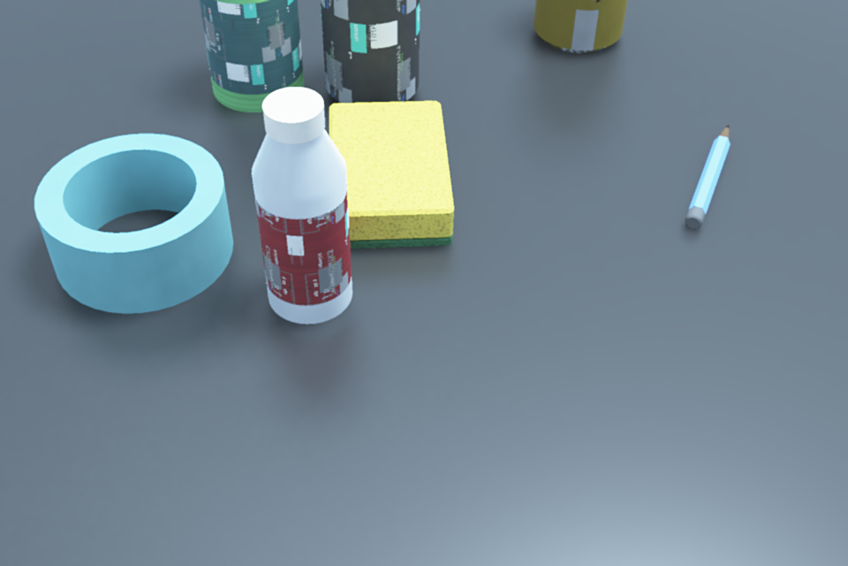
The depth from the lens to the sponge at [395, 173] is 637 mm.
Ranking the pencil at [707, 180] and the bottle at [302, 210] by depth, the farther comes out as the pencil.
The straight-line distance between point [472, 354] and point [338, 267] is 88 mm.
